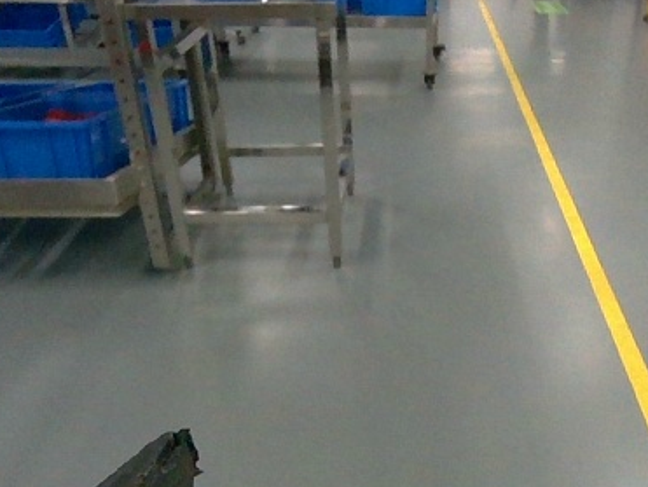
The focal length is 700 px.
Input: How far is the surface at (105, 6) from where the picture was taken? Give it in cm. Roughly is fine. Say it as you would aloud.
Output: one hundred eighty-six centimetres
Input: The surface at (336, 199) — depth? Give it in cm. Roughly is fine. Say it as you would aloud.
Output: two hundred eleven centimetres
Input: What depth does the camera see the surface at (172, 44) at? Give it in cm. Roughly is fine. Say it as you would aloud.
Output: two hundred fifteen centimetres
Input: What's the as-the-crow-flies distance from the surface at (186, 213) to the surface at (173, 46)? Give it in cm. Roughly is fine. Say it as you would aloud.
Output: forty-nine centimetres
Input: Distance of the surface at (62, 116) relative to the surface at (336, 199)? Give it in cm. Roughly is fine. Say it as you would aloud.
Output: ninety-six centimetres
Input: Can you tell how far the surface at (62, 116) is from the camera? Give it in cm. Roughly is fine. Say it as you would aloud.
Output: two hundred forty centimetres
Input: Is the gap between the camera and the surface at (173, 46) smaller than 300 centimetres?
Output: yes
Input: Quick one: depth of the surface at (186, 213)? Give it in cm. Roughly is fine. Say it as you would aloud.
Output: two hundred twenty-one centimetres
